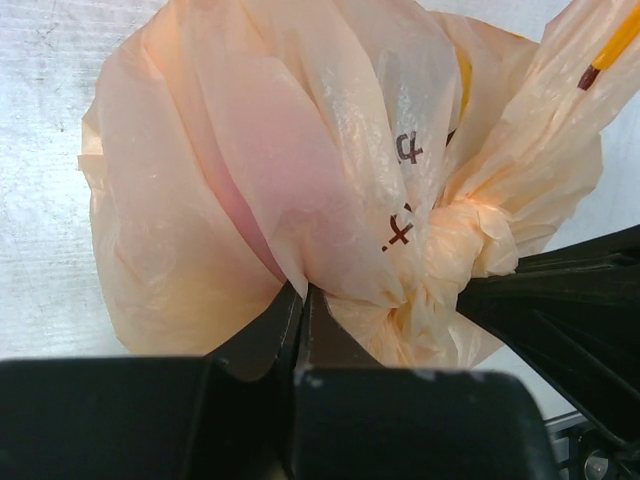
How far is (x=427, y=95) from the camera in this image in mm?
146

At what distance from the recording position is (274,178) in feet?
0.44

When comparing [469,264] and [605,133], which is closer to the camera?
[469,264]

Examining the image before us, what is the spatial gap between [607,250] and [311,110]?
0.11m

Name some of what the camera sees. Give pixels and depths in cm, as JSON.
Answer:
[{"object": "knot", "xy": [462, 243], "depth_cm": 15.7}, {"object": "reddish fruit", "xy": [255, 190], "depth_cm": 13.6}]

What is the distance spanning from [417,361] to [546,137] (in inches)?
4.07

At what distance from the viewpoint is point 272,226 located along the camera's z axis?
0.14 metres

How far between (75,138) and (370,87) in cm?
16.4

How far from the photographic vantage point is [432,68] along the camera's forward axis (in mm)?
145

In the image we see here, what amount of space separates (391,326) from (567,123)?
104mm

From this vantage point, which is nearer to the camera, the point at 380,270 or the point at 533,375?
the point at 380,270

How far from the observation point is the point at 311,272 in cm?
14.3

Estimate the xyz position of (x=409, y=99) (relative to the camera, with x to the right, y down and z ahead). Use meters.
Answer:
(0.033, -0.053, 0.143)

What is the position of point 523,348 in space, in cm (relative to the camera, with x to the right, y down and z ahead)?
(8.2, 4.2, 15.6)

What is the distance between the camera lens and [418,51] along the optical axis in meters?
0.14

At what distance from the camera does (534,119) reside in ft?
0.50

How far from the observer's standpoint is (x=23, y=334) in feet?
0.67

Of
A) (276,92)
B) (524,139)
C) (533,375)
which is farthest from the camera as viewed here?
(533,375)
